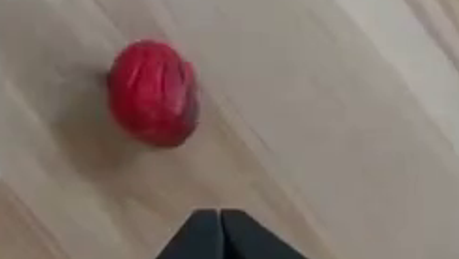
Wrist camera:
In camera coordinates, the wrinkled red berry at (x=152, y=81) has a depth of 13.7 cm.
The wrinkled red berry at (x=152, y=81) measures 2.0 cm across.
